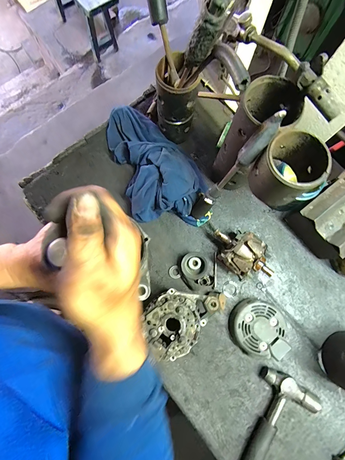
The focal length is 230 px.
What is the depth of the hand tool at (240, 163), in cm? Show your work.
Opposite edges: (285, 110), (194, 216)
Real span parallel to the image plane ≈ 24.4 cm
Span in the image = √((285 − 194)² + (216 − 110)²) = 140 px
Distance from the camera = focal length × real span / span in the image = 230 × 24.4 / 140 = 40.1 cm
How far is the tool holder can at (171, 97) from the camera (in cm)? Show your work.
Opposite edges: (177, 51), (177, 144)
Real span parallel to the image plane ≈ 19.2 cm
Span in the image = 144 − 51 = 93 px
Distance from the camera = focal length × real span / span in the image = 230 × 19.2 / 93 = 47.5 cm
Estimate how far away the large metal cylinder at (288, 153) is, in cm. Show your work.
Opposite edges: (317, 138), (266, 205)
Real span parallel to the image plane ≈ 12.8 cm
Span in the image = √((317 − 266)² + (205 − 138)²) = 84 px
Distance from the camera = focal length × real span / span in the image = 230 × 12.8 / 84 = 35.0 cm
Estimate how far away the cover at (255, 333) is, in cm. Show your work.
Opposite edges: (228, 326), (286, 326)
Real span parallel to the image plane ≈ 11.9 cm
Span in the image = 286 − 228 = 58 px
Distance from the camera = focal length × real span / span in the image = 230 × 11.9 / 58 = 47.2 cm
